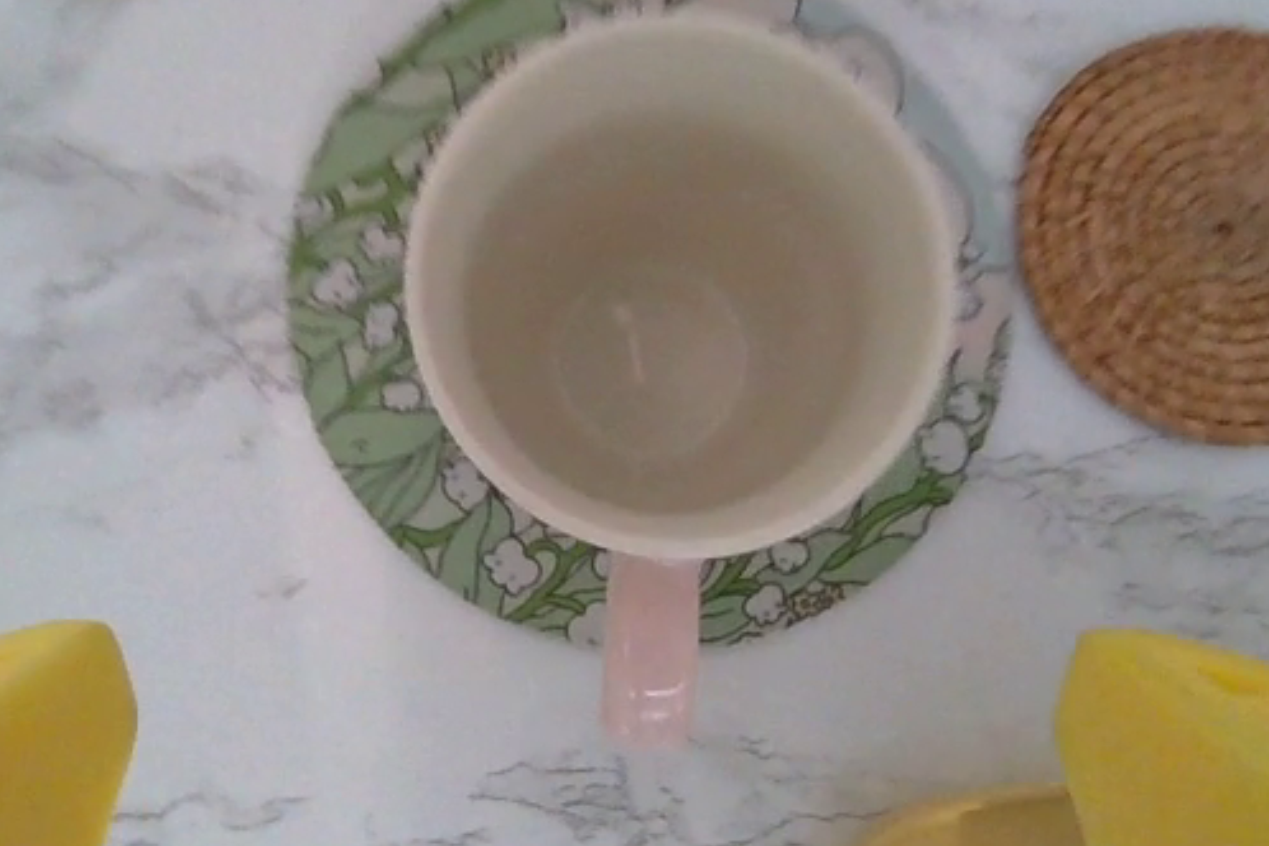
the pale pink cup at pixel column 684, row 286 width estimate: 7.8 cm
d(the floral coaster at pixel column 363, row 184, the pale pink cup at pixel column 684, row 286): 8.6 cm
